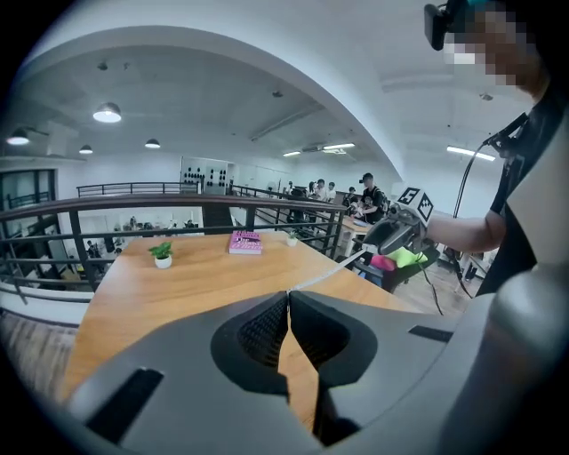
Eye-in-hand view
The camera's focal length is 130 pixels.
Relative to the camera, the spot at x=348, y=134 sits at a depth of 3757 mm.
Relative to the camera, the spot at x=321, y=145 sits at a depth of 4748 mm.
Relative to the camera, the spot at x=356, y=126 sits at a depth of 1452 mm.
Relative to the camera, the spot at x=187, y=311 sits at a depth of 271 mm.
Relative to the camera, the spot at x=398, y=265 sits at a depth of 806 mm.
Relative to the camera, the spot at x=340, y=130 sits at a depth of 3623 mm.
